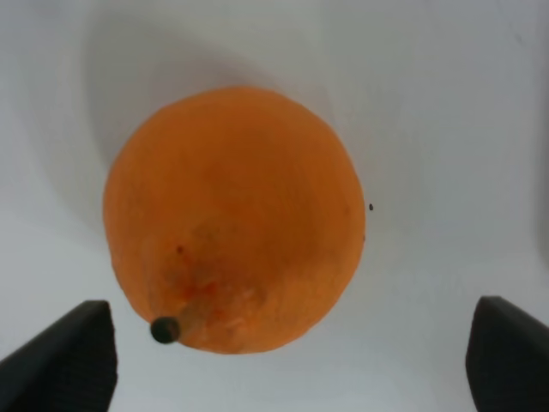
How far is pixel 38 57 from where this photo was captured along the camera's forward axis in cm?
18.1

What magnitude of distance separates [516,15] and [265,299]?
13.4cm

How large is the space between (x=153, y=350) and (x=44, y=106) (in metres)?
0.107

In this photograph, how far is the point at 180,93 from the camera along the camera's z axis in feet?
0.611

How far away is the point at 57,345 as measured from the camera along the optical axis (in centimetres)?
9.7

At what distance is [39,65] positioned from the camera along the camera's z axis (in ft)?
0.596

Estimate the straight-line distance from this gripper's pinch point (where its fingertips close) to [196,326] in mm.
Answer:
23

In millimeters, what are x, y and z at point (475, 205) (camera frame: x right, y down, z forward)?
(76, -2, 204)

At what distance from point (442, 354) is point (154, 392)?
0.489 feet

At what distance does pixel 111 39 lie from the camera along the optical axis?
180 millimetres

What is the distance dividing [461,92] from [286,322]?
10.9cm

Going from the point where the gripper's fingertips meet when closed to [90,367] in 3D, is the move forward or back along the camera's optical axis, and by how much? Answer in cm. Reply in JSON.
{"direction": "back", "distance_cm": 2.8}

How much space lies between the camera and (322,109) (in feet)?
0.621

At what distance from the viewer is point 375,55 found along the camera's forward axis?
0.604ft

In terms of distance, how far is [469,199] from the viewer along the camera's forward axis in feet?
0.668

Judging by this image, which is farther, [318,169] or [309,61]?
[309,61]

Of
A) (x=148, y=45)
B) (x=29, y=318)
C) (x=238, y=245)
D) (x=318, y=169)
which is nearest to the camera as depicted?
(x=238, y=245)

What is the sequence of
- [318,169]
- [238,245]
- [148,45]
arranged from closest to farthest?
[238,245], [318,169], [148,45]

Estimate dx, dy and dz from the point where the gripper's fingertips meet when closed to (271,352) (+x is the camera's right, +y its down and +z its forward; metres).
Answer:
(-0.007, 0.031, 0.100)

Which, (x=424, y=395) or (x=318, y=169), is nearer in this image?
(x=318, y=169)

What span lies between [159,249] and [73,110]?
8.6 centimetres

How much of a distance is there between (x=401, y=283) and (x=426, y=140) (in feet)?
0.197

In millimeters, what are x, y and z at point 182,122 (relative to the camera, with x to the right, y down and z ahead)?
(-27, -25, 147)

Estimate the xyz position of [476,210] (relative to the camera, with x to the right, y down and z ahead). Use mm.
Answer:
(77, 0, 205)

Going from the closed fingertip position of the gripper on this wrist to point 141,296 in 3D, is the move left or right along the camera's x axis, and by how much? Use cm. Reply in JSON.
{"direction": "left", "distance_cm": 4.0}

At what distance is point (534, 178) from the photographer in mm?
201

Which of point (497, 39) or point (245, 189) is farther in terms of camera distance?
point (497, 39)
